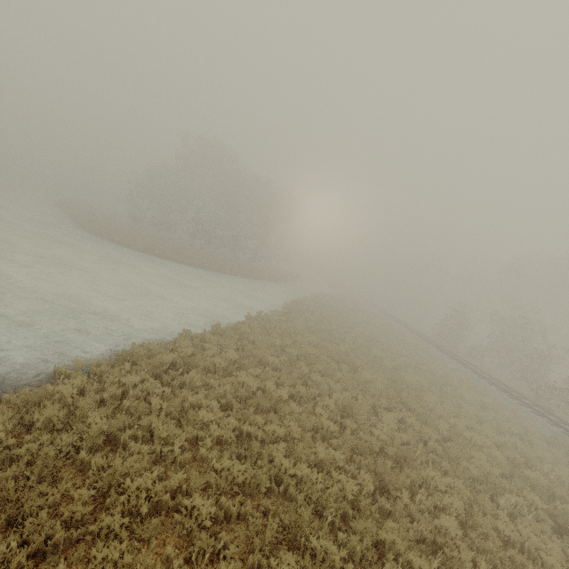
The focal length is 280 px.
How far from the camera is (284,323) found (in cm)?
1939

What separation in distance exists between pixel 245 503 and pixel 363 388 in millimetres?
8255

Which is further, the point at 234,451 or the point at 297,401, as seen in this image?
the point at 297,401

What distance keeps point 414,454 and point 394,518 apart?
3157 mm

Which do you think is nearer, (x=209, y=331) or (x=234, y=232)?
(x=209, y=331)

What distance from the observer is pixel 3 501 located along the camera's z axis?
13.1 ft

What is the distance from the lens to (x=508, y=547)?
673 centimetres

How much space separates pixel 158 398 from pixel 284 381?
4.98 meters

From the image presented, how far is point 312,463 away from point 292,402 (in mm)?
2186

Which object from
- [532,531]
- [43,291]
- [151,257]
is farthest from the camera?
[151,257]

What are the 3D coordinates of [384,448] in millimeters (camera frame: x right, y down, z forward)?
(3175, 5207, 9031)

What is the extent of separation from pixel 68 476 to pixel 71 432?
822 mm

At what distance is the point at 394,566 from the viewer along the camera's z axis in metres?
5.42

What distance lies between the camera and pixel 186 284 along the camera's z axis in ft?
76.3

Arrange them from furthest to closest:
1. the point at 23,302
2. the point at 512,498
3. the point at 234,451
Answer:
the point at 23,302 > the point at 512,498 > the point at 234,451

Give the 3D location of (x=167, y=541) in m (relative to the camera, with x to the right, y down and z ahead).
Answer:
(-1.89, 4.16, 4.59)

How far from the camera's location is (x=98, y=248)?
79.8 ft

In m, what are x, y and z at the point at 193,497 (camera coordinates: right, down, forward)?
(-1.66, 3.87, 5.17)

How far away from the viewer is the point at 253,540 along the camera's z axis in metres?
5.07

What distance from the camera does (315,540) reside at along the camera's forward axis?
4.76 meters

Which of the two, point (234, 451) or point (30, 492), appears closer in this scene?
point (30, 492)
